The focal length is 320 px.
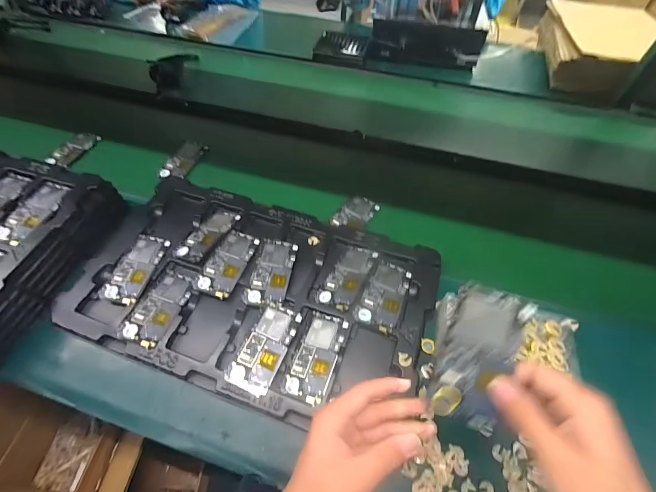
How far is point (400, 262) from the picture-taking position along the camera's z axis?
21.93 inches

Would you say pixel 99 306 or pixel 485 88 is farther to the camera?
pixel 485 88

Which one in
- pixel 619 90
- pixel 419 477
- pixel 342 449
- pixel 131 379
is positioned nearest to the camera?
pixel 342 449

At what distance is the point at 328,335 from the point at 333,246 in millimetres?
164

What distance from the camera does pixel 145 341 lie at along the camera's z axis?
1.525 ft

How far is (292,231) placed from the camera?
58.2 centimetres

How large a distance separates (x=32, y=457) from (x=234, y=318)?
936 millimetres

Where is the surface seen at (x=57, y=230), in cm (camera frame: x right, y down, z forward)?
(-43.2, -2.5, 51.2)

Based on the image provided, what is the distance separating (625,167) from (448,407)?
34.73 inches

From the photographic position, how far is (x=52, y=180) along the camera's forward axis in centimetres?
55.7

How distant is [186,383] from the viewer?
443mm

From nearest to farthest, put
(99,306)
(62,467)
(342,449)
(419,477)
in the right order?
(342,449), (419,477), (99,306), (62,467)

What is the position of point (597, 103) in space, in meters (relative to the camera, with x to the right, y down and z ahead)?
(0.710, -0.375, 0.842)

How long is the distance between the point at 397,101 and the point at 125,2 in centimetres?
118.5

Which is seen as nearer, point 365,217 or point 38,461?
point 365,217

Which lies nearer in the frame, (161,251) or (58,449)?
(161,251)

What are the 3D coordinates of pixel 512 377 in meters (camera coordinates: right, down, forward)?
(0.168, 0.120, 0.293)

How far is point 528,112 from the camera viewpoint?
36.32 inches

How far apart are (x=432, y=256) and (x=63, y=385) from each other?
1.945 ft

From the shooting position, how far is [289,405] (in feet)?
1.393

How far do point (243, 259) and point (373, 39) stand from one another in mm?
825

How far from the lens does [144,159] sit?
31.97 inches

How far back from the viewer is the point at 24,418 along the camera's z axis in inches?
33.61
